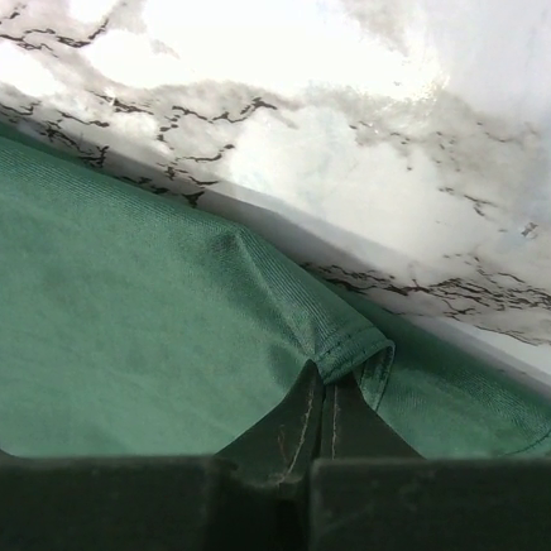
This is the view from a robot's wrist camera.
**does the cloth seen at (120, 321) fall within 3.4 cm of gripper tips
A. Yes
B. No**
B

